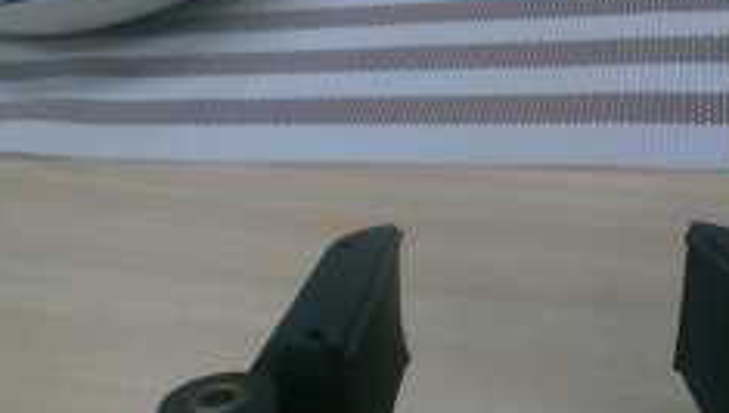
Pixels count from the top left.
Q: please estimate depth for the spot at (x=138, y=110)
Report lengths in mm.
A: 237
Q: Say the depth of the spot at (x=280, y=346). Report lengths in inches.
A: 2.9
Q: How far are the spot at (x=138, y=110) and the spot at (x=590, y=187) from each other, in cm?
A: 15.3
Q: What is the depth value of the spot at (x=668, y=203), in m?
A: 0.147
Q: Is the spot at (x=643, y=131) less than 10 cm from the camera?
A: No.
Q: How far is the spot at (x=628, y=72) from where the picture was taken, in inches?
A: 7.0
